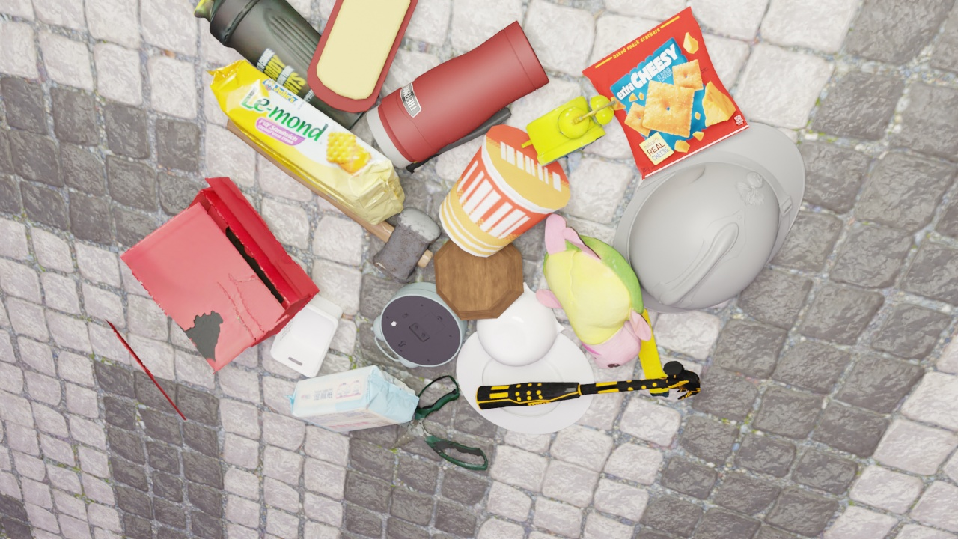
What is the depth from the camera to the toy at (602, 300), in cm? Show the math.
Edges: (545, 221), (652, 339)
True span across the view ~ 20.0 cm
Span in pixels = sqrt((652 - 545)**2 + (339 - 221)**2) = 159 px
Focal length ~ 690 px
Distance from the camera = focal length * true span / span in pixels = 690 * 20.0 / 159 = 86.8 cm
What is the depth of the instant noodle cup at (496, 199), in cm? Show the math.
Edges: (533, 146), (449, 238)
True span across the view ~ 15.1 cm
Span in pixels = sqrt((533 - 449)**2 + (238 - 146)**2) = 125 px
Distance from the camera = focal length * true span / span in pixels = 690 * 15.1 / 125 = 83.4 cm
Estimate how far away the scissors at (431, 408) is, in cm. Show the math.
Edges: (448, 374), (449, 462)
True span across the view ~ 14.0 cm
Span in pixels = sqrt((449 - 448)**2 + (462 - 374)**2) = 88 px
Distance from the camera = focal length * true span / span in pixels = 690 * 14.0 / 88 = 109.8 cm
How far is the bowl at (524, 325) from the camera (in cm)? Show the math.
Edges: (490, 356), (551, 309)
True span across the view ~ 10.7 cm
Span in pixels = sqrt((551 - 490)**2 + (356 - 309)**2) = 77 px
Distance from the camera = focal length * true span / span in pixels = 690 * 10.7 / 77 = 95.9 cm
